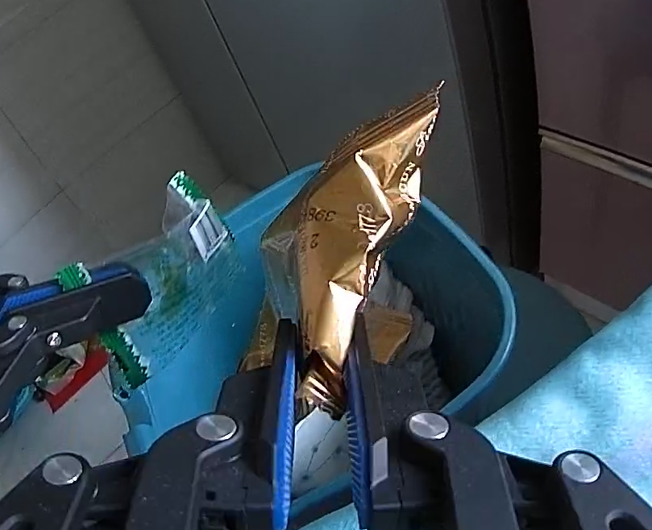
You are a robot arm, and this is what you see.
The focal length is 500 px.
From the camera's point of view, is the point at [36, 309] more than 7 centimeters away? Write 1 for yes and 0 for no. 1
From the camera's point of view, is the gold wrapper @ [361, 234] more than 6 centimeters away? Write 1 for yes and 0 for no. 1
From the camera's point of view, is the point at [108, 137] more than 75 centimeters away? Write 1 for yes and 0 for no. 1
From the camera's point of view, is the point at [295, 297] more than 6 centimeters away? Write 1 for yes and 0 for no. 1
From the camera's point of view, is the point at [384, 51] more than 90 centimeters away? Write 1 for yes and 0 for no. 0
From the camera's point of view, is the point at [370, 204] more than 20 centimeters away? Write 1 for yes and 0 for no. 0
